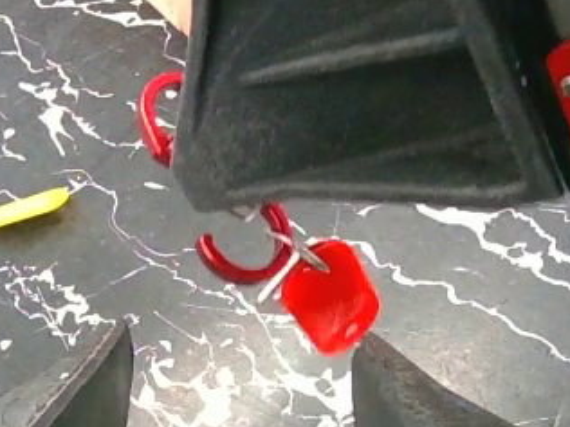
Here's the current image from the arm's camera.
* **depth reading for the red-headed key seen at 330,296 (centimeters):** 16.3
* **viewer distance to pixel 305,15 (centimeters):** 10.4
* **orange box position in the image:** Not in the image.
